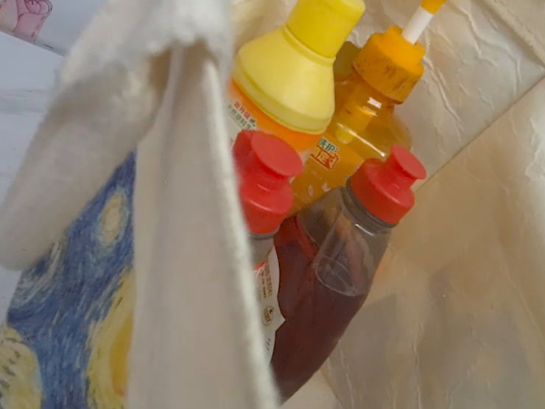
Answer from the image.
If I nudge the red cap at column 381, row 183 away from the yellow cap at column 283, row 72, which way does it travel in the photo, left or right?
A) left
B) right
B)
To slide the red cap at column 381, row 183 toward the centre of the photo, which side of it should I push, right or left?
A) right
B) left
A)
